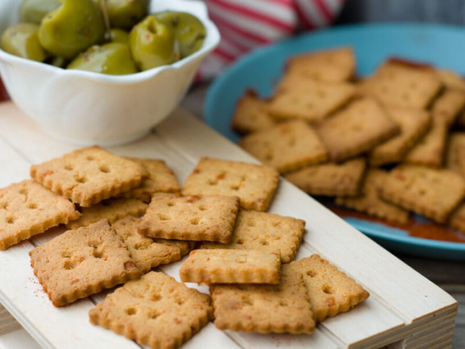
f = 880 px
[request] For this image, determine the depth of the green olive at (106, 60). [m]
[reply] 0.400 m
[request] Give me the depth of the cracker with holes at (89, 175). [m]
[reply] 0.389 m
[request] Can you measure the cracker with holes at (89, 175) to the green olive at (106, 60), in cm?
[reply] 5.4 cm
